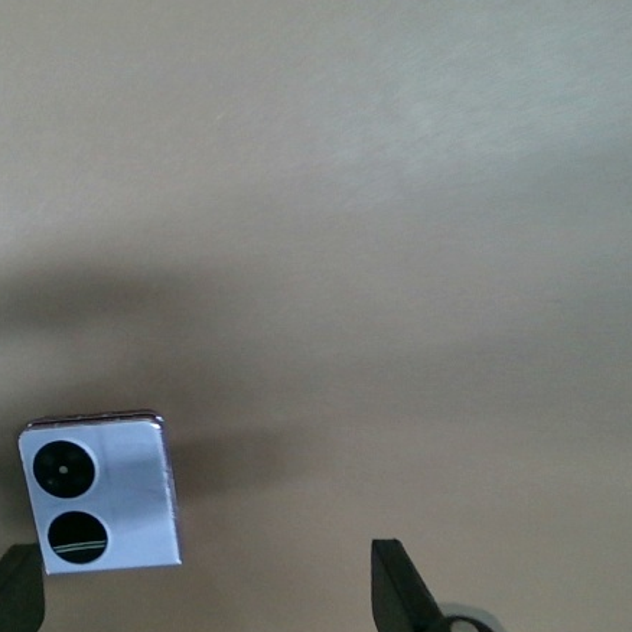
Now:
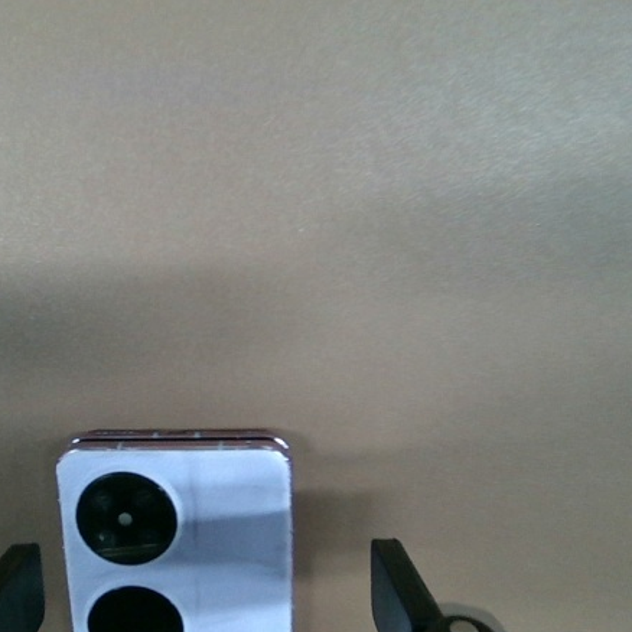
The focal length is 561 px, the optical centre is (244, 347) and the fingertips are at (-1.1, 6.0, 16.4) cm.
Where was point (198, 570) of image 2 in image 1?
[112, 498]
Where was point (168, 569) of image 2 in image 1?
[93, 499]
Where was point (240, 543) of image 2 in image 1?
[135, 479]
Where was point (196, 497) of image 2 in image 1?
[105, 453]
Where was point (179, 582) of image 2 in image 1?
[101, 506]
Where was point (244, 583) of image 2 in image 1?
[141, 505]
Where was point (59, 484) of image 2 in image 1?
[21, 451]
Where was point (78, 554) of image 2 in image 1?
[37, 494]
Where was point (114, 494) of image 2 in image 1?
[55, 454]
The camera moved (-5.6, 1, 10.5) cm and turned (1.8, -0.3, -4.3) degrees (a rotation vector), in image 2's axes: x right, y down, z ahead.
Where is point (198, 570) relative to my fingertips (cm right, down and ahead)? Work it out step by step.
Match in image 1: (112, 498)
Lens distortion: small
Without the rotation = (112, 498) rotated by (-1.8, 0.3, 4.3) degrees = (102, 507)
Parallax in x = 102 - 198 = -96 px
Pixels from centre = 102 - 244 = -142 px
Depth = (focal length * move right - pixels from centre * move ahead) / parallax = (561 * (-5.6) - (-142) * 10.5) / (-96) = (-3141.6 - (-1491)) / (-96) = -1650.6 / (-96) = 17.2 cm
Right of the camera = (x - centre x) * depth / focal length = (198 - 244) * 17.2 / 561 = -1.4 cm
Down from the camera = (y - centre y) * depth / focal length = (570 - 347) * 17.2 / 561 = 6.8 cm
From the fingertips = (right, down, depth) - fingertips = (-1.4, 6.8, 17.2) - (-1.1, 6.0, 16.4) = (-0.3, 0.8, 0.8) cm
Between the fingers? maybe
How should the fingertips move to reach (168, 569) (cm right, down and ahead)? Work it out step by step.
Match in image 1: (93, 499)
Lens distortion: small
Without the rotation = (93, 499) rotated by (-1.8, 0.3, 4.3) degrees = (83, 506)
Parallax in x = 83 - 168 = -85 px
Pixels from centre = 83 - 244 = -161 px
Depth = (focal length * move right - pixels from centre * move ahead) / parallax = (561 * (-5.6) - (-161) * 10.5) / (-85) = (-3141.6 - (-1690.5)) / (-85) = -1451.1 / (-85) = 17.1 cm
Right of the camera = (x - centre x) * depth / focal length = (168 - 244) * 17.1 / 561 = -2.3 cm
Down from the camera = (y - centre y) * depth / focal length = (569 - 347) * 17.1 / 561 = 6.8 cm
From the fingertips = (right, down, depth) - fingertips = (-2.3, 6.8, 17.1) - (-1.1, 6.0, 16.4) = (-1.2, 0.8, 0.7) cm
Between the fingers? maybe
